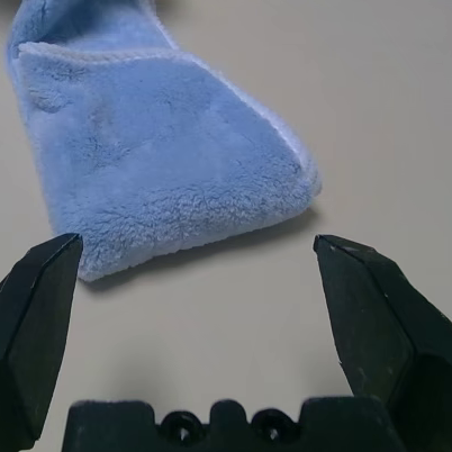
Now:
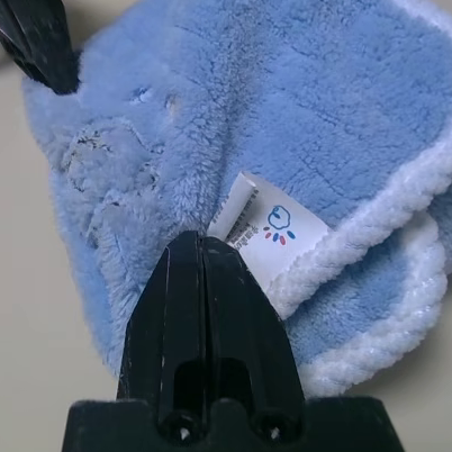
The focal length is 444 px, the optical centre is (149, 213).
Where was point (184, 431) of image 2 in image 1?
on the gripper
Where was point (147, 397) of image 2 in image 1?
on the gripper
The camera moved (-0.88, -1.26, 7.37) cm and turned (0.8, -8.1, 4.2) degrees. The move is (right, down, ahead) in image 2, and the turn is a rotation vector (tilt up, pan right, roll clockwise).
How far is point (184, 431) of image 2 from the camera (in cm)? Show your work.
Same point in image 1: it moves with the camera, so can't triangulate
Estimated depth: about 6.7 cm
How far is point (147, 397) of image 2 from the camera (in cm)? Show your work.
Same point in image 1: it moves with the camera, so can't triangulate
Estimated depth: about 7.4 cm
